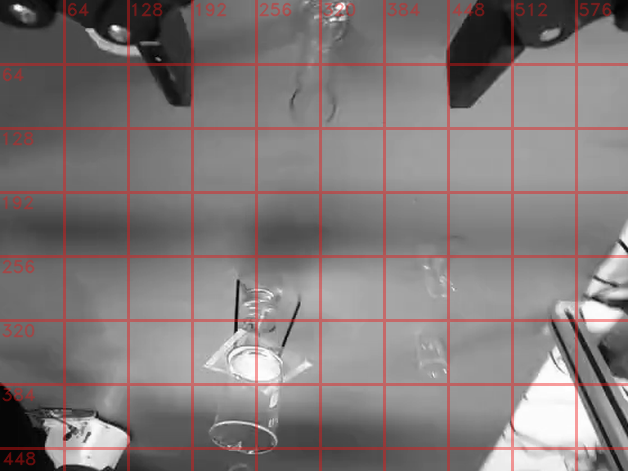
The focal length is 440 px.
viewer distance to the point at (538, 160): 57 cm.
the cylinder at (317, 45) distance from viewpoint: 48 cm.
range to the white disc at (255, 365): 64 cm.
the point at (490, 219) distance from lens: 63 cm.
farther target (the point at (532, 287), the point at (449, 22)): The point at (532, 287).
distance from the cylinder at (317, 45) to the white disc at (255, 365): 44 cm.
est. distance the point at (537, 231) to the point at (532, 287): 12 cm.
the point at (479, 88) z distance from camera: 13 cm.
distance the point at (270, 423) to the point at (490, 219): 42 cm.
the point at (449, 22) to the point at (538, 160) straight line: 22 cm.
